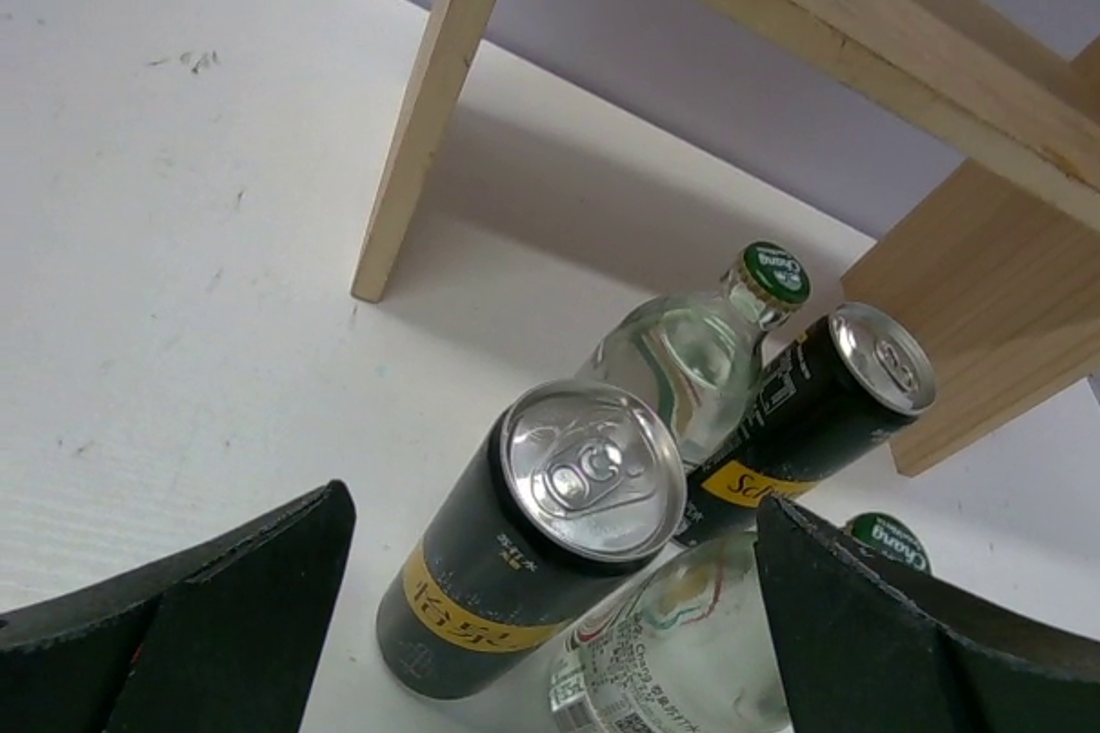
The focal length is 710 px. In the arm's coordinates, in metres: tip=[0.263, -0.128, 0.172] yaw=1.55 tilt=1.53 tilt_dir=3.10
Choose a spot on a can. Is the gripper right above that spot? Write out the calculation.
Can: at (564, 504)
Spot straight below the gripper: (360, 701)
Offset right in the image ≈ 0.014 m
Offset up in the image ≈ 0.014 m
Image right, in the arm's axes = (cos(yaw), sin(yaw)) = (cos(1.55), sin(1.55)) = (0.021, 1.000)
Image up, in the arm's axes = (-sin(yaw), cos(yaw)) = (-1.000, 0.021)
Move = offset right · image right + offset up · image up = 0.014 · (0.021, 1.000) + 0.014 · (-1.000, 0.021) = (-0.014, 0.014) m
Goal = tip + move = (0.263, -0.128) + (-0.014, 0.014) = (0.249, -0.114) m
Length of the move = √((-0.014)² + 0.014²) = 0.01980 m
Lined up (within 0.02 m)? 0.01980 < 0.02, so yes
